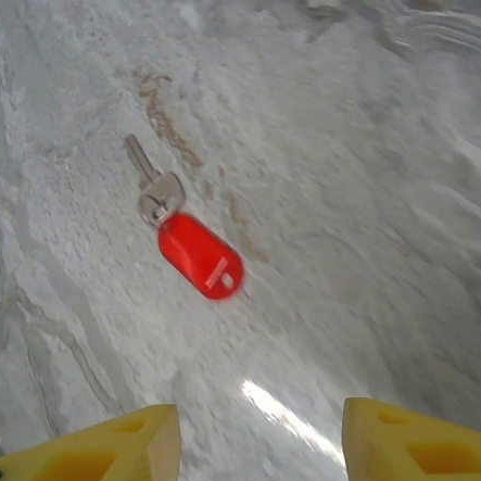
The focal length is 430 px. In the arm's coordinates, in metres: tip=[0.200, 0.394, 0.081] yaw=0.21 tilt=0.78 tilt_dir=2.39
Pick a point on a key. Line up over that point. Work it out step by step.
Key: pixel (191, 248)
Going straight down, the gripper lands at: (348, 388)
Error right in the image ≈ -0.065 m
Error up in the image ≈ 0.057 m
Image right, in the arm's axes = (cos(yaw), sin(yaw)) = (cos(0.21), sin(0.21)) = (0.978, 0.208)
Image up, in the arm's axes = (-sin(yaw), cos(yaw)) = (-0.208, 0.978)
Move = error right * image right + error up * image up = -0.065 * (0.978, 0.208) + 0.057 * (-0.208, 0.978) = (-0.075, 0.042) m
New position = tip + move = (0.200, 0.394) + (-0.075, 0.042) = (0.125, 0.436) m
Distance to move = sqrt((-0.075)^2 + 0.042^2) = 0.086 m
Already lined up (within 0.02 m)? 0.086 >= 0.02, so no
